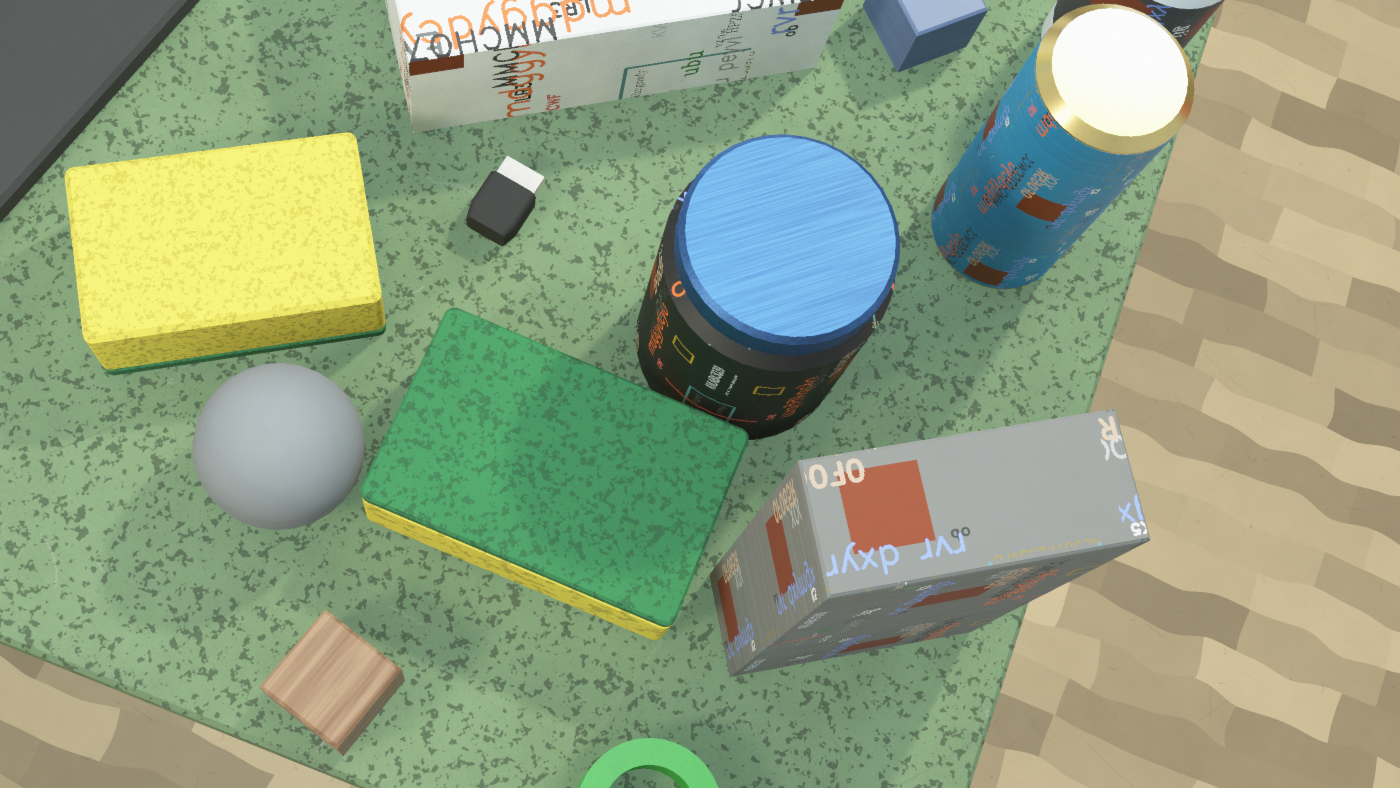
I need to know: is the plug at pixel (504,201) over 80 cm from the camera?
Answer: no
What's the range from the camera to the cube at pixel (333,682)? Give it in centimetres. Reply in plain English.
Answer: The depth is 54.4 cm.
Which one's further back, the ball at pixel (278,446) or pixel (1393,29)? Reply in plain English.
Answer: Pixel (1393,29) is further.
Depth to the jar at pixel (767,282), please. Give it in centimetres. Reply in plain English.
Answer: Estimated at 51.9 cm.
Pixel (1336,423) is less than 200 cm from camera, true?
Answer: yes
